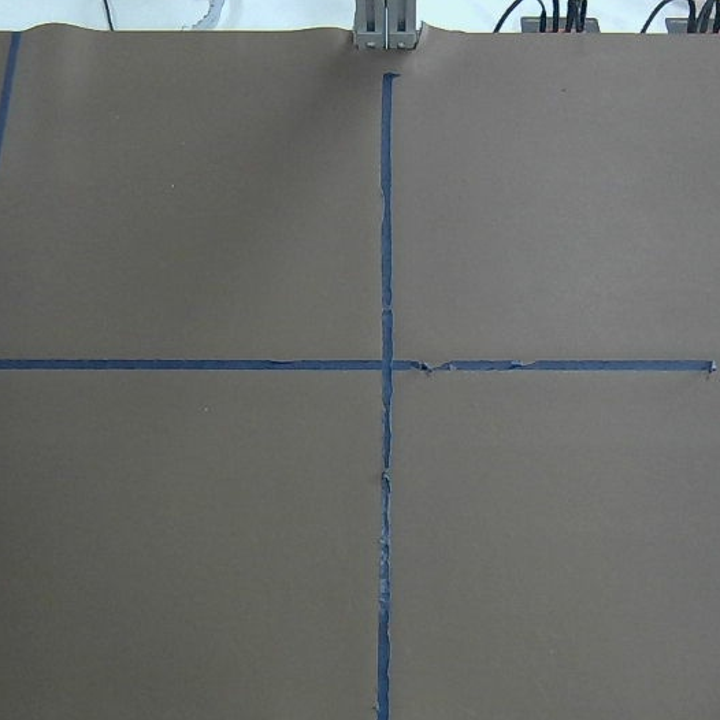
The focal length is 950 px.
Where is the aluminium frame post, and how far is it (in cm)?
(383, 18), 99.2 cm
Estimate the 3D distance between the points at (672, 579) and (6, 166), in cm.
77.4
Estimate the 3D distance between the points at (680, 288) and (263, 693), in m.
0.551
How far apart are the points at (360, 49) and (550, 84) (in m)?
0.208
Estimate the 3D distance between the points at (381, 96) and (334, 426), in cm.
38.7
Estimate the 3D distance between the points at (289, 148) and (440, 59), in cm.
19.6
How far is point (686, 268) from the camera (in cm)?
93.6
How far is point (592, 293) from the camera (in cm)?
92.9
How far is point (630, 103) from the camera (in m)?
1.011
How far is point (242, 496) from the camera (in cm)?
85.1
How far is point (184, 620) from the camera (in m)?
0.811
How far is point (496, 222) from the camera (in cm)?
95.2
